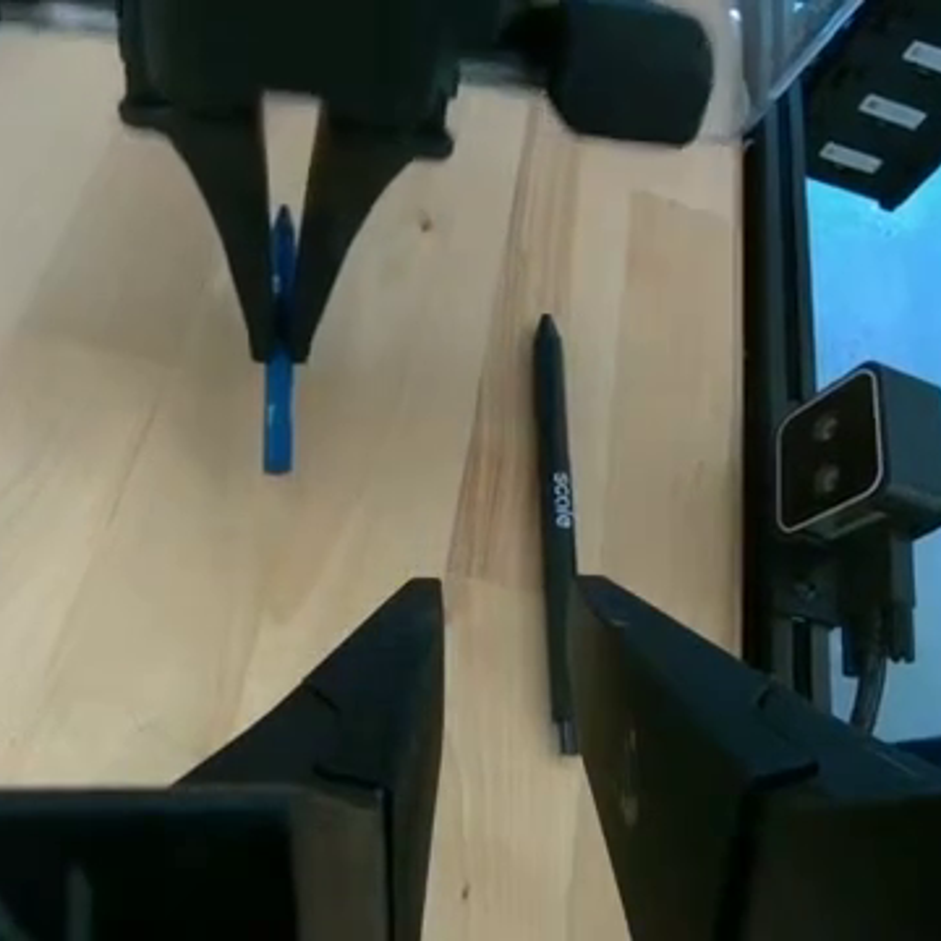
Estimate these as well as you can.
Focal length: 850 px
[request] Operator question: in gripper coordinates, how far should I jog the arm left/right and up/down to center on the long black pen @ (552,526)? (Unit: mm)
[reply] It's 29 mm to the right and 47 mm down.
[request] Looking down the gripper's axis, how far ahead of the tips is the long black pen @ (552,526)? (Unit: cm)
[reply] 14.3 cm more.
